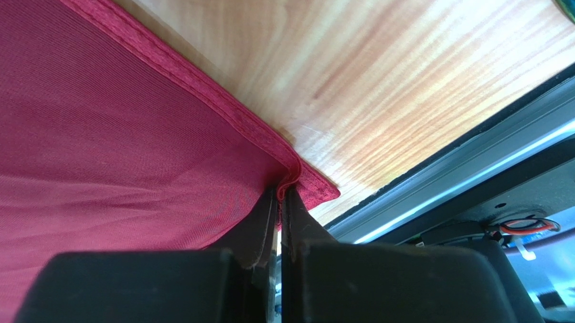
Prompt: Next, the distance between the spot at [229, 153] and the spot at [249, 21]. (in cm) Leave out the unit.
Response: 5.5

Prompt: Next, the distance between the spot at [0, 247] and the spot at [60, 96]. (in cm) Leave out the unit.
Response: 12.4

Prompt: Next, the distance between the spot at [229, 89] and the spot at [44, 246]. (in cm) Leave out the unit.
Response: 14.6

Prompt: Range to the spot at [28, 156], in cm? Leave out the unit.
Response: 10.7

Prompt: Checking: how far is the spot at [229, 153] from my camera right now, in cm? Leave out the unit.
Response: 12.1

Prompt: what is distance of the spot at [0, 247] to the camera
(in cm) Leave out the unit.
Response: 15.6

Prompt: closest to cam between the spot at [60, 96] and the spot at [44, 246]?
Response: spot at [60, 96]

